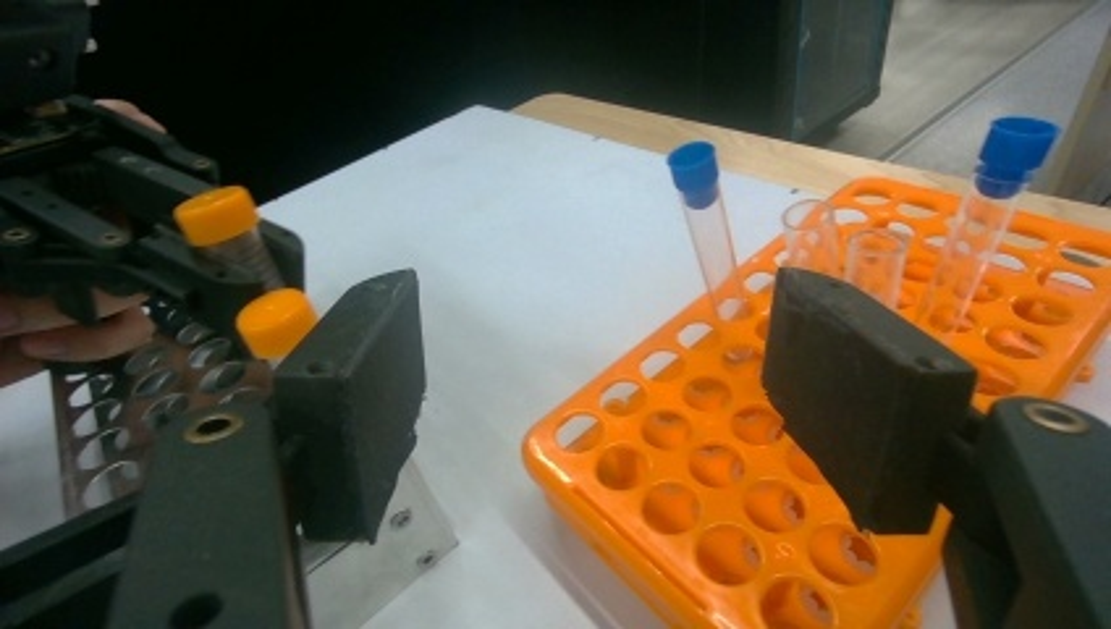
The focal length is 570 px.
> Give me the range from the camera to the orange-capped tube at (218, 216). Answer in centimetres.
17.1
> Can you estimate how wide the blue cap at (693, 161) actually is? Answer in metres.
0.015
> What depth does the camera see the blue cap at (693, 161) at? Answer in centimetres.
19.2
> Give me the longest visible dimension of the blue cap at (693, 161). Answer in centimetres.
2.2
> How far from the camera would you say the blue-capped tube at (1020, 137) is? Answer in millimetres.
159
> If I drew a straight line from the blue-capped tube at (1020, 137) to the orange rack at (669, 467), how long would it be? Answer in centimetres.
14.1
